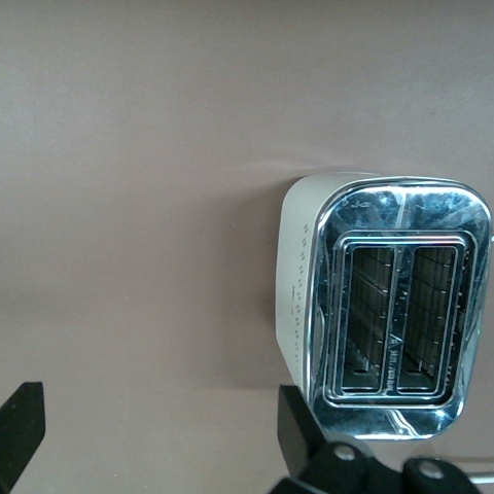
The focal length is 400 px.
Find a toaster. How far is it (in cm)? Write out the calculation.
Pixel: (384, 256)
Edge pixels: (370, 437), (389, 177)
Size in the image = √((389 - 370)² + (437 - 177)²) = 261 px
True size ≈ 24.1 cm
Distance = focal length × true size / size in the image = 400 × 24.1 / 261 = 36.9 cm
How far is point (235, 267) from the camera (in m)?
0.53
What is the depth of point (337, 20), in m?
0.46
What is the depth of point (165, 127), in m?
0.49
